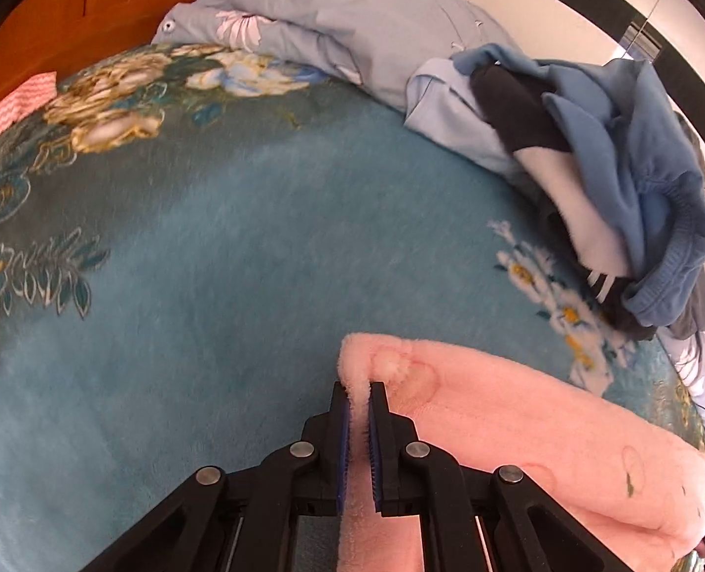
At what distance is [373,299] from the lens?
0.176m

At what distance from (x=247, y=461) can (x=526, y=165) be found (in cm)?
31.5

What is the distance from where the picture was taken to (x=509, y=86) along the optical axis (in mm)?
239

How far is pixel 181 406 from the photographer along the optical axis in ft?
0.375

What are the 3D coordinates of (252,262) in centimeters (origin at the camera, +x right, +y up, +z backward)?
(-5.7, 1.4, -16.6)

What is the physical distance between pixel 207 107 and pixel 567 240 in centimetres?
38.3

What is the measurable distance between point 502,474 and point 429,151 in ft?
1.008

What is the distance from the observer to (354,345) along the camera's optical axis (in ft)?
0.437

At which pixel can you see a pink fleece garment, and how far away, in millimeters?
[522, 437], 132 millimeters

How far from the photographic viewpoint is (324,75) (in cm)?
34.7

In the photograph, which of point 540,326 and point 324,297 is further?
point 540,326

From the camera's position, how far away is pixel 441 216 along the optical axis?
0.239 meters

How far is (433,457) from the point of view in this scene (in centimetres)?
6.9

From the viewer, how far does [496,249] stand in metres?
0.242

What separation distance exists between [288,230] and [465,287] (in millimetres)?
127

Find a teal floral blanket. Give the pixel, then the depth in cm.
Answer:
(201, 269), 15.4 cm

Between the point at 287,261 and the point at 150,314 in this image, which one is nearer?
the point at 150,314

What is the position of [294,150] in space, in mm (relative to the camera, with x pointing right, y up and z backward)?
(-49, 115, -234)

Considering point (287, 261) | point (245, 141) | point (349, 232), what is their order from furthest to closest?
point (245, 141) > point (349, 232) > point (287, 261)
